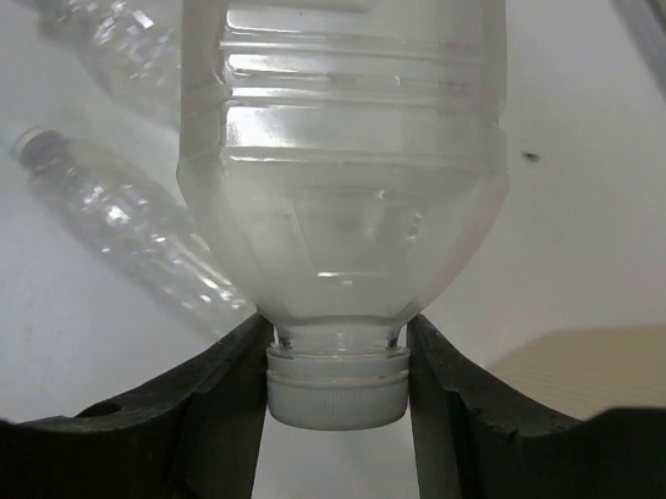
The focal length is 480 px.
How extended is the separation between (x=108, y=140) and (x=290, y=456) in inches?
10.99

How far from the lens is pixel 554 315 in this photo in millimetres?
391

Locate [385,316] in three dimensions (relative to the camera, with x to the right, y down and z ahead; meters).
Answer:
(0.014, 0.017, 0.122)

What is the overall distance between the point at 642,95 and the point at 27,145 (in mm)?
523

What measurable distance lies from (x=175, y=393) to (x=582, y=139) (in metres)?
0.433

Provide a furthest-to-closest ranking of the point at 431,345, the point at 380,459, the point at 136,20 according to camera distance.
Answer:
1. the point at 136,20
2. the point at 380,459
3. the point at 431,345

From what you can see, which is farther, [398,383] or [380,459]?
[380,459]

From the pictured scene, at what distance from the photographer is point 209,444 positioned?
0.085 metres

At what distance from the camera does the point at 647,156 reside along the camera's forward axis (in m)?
0.420

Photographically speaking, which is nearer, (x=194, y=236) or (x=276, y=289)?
(x=276, y=289)

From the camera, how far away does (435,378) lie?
0.091 meters

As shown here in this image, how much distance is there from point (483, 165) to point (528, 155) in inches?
12.52

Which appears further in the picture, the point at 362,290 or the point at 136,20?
the point at 136,20

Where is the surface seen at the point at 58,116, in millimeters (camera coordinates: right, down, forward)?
(-210, -102, 378)

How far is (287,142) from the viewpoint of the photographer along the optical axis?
11.4 cm

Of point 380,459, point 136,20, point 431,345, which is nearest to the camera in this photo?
point 431,345

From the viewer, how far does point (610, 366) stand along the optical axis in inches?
10.13

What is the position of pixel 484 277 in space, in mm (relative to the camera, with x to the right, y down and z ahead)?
(125, 23, 390)

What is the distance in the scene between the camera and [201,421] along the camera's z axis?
3.16 inches

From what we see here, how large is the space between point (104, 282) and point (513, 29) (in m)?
0.405

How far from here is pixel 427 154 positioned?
11.3 centimetres

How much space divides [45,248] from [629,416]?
406 mm

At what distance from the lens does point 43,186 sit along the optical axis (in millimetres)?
370
